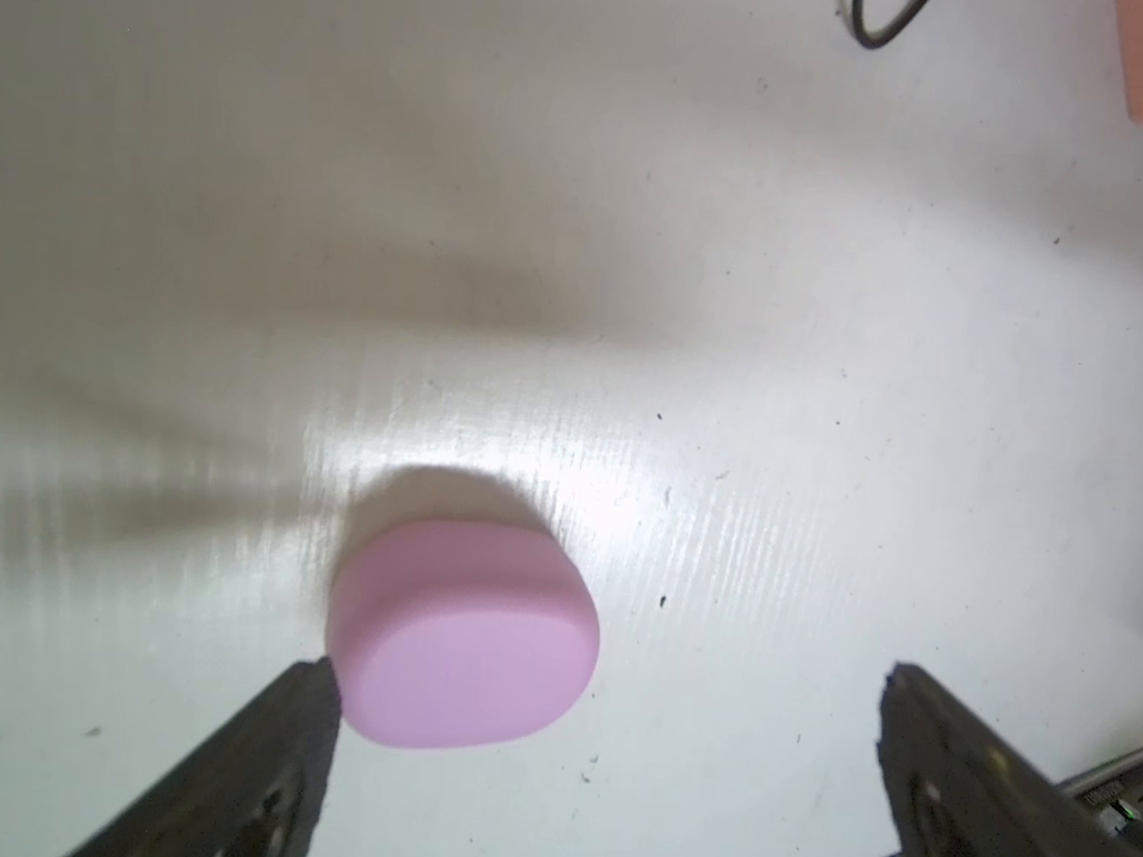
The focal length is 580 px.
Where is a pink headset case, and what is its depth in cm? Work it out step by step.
Pixel: (463, 649)
Endpoints: (326, 633), (599, 633)
Span in pixels = 599 - 326 = 273 px
Actual span ~ 5.6 cm
Depth = focal length * actual span / span in pixels = 580 * 5.6 / 273 = 11.9 cm
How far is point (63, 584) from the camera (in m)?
0.106
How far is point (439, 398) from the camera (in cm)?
12.5
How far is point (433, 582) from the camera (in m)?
0.113
